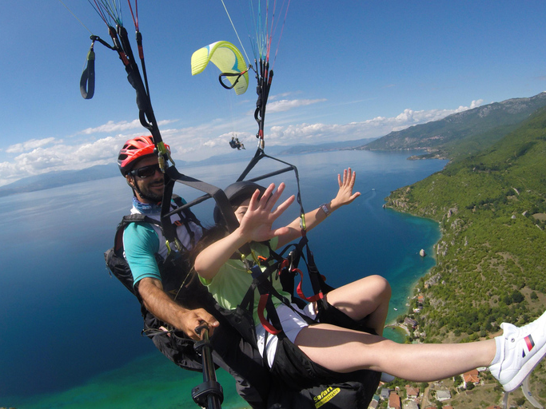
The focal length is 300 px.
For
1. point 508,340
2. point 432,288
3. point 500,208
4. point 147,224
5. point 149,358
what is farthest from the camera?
point 500,208

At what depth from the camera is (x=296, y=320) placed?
2.05 meters

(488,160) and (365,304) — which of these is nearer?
(365,304)

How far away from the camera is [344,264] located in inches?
1391

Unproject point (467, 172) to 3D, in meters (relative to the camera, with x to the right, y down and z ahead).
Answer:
(39.62, -6.45, 62.92)

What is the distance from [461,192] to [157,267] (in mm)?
61964

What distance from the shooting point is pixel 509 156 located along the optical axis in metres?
71.8

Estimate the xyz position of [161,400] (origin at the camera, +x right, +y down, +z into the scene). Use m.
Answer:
(-8.22, 14.35, 21.39)

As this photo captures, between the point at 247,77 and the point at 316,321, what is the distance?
9.40ft

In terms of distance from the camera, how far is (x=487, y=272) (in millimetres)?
30647

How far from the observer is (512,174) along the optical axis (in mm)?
59810

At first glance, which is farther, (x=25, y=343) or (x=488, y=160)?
(x=488, y=160)

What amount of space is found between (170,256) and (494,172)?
251ft

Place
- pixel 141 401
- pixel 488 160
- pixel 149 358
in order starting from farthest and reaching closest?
1. pixel 488 160
2. pixel 149 358
3. pixel 141 401

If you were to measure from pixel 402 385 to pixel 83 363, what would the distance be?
26.3 metres

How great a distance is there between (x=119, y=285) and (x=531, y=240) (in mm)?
47543

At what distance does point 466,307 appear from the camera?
26892mm

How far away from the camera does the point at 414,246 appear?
41437 mm

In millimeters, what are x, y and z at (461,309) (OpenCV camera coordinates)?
(16528, 9262, 27001)

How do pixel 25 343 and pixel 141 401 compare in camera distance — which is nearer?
pixel 141 401

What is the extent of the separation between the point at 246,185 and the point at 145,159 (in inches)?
34.5

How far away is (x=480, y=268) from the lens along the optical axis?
104ft

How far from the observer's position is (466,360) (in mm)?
1606
